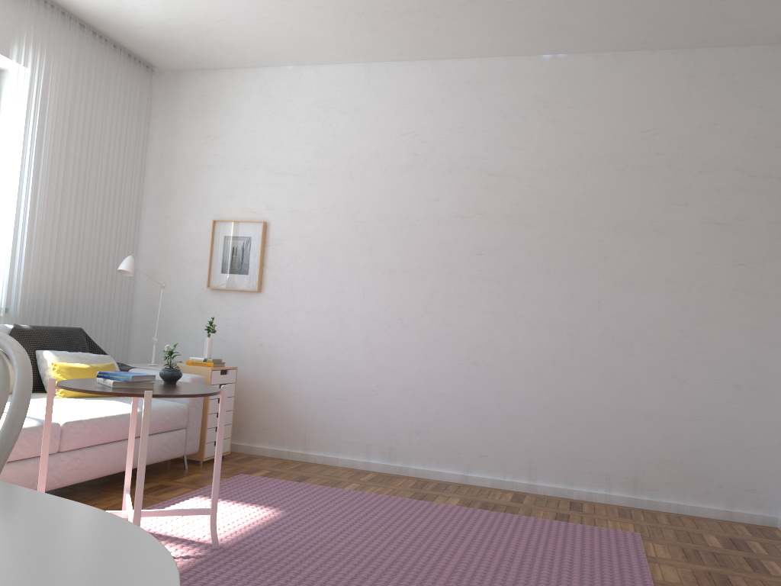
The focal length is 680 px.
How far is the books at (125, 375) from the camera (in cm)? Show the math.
Opposite edges: (96, 374), (155, 378)
Physical size: about 23.1 cm
Size in pixels = sqrt((155 - 96)^2 + (378 - 374)^2) = 59 px
Depth = focal length * physical size / size in pixels = 680 * 23.1 / 59 = 266.2 cm
